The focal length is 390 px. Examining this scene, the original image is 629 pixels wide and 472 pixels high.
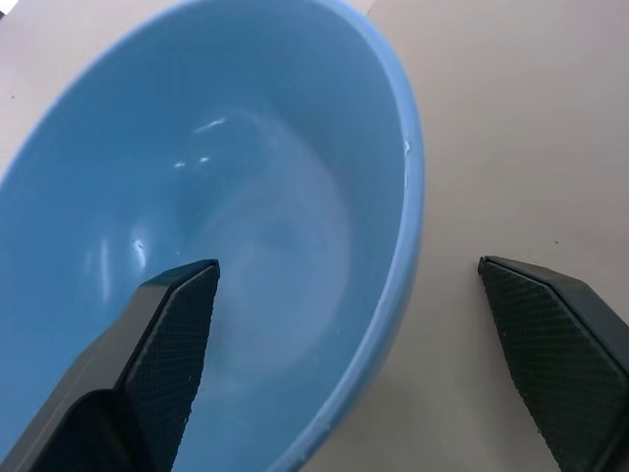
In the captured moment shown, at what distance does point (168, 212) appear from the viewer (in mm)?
156

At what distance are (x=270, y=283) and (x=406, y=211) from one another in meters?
0.07

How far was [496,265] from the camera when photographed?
92 mm

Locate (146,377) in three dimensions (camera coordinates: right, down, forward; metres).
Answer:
(-0.027, 0.022, 0.061)

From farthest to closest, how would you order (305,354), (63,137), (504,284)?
(63,137), (305,354), (504,284)

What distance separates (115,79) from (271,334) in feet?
0.35

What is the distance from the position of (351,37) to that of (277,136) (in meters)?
0.06

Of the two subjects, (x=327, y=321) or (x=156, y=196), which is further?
(x=156, y=196)

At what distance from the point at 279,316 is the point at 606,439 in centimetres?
8.6

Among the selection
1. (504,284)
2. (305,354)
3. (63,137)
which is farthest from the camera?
(63,137)

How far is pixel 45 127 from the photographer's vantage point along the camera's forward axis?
0.14 m

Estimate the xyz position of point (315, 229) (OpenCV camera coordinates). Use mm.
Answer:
(1, -3, 127)

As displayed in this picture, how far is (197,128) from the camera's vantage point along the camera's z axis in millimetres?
152

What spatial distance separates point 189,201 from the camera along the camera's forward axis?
155 mm

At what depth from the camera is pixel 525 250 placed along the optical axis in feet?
0.34

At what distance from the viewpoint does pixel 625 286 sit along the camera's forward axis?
9.4cm

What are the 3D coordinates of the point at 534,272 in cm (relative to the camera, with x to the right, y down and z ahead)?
(4.6, 0.7, 8.1)

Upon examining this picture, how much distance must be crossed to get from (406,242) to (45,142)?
0.450 ft

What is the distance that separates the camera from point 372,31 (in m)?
0.08

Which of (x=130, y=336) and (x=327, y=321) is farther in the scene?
(x=327, y=321)

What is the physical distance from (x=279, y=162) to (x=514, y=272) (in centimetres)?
8.6

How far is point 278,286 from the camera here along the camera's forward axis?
12.8 cm

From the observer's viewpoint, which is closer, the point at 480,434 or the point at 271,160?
the point at 480,434
